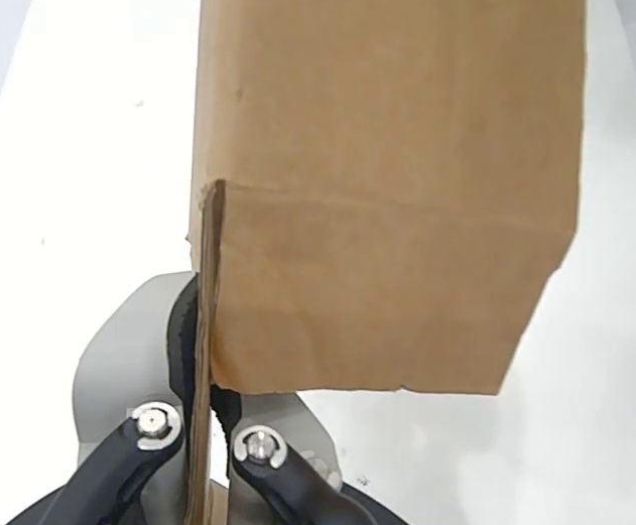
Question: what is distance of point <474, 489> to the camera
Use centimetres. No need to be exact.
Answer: 24 cm

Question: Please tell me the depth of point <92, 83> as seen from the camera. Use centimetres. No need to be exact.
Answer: 49 cm

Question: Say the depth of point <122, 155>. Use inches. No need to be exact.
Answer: 17 in

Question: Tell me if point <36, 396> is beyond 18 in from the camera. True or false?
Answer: false

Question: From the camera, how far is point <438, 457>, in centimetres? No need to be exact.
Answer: 25 cm

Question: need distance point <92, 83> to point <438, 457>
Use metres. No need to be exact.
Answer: 0.48 m

